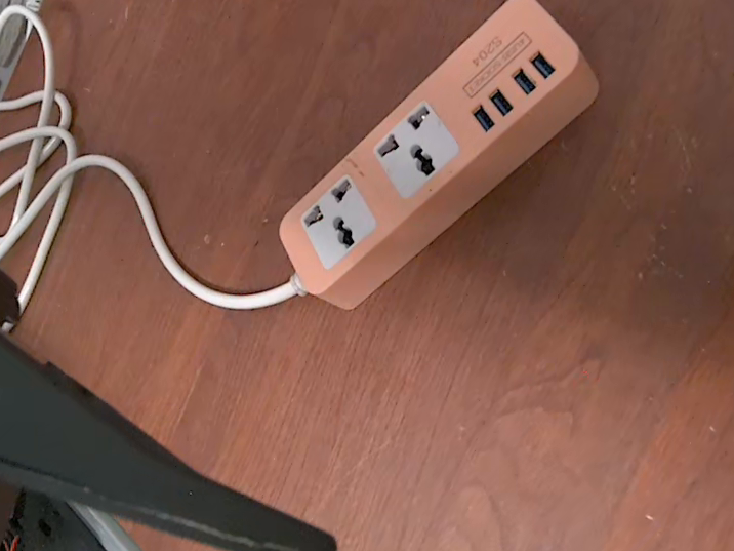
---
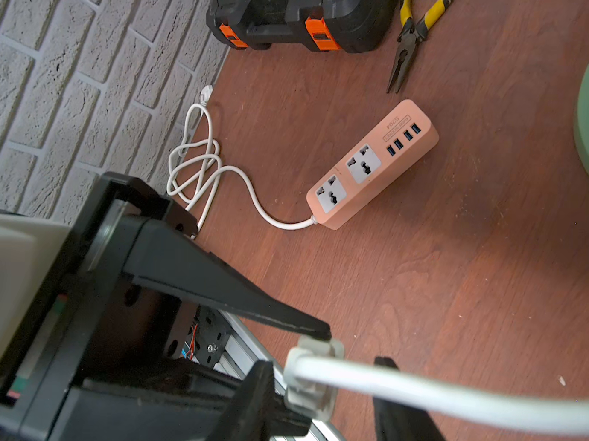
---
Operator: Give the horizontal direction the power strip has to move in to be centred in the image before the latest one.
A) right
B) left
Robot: B
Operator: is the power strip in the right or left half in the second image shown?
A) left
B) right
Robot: B
